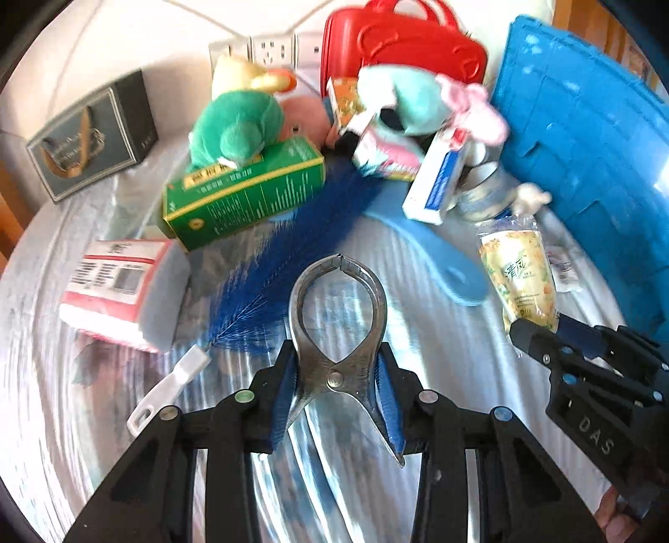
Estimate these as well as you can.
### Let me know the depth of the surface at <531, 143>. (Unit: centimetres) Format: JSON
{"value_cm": 23.6}

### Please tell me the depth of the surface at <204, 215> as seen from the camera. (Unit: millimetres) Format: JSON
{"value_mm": 203}

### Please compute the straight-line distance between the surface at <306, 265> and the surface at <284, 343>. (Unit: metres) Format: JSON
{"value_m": 0.114}

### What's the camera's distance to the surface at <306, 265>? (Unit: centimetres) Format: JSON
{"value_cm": 22.0}

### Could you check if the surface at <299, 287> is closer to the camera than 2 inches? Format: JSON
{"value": false}

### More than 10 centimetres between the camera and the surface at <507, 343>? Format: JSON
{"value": true}

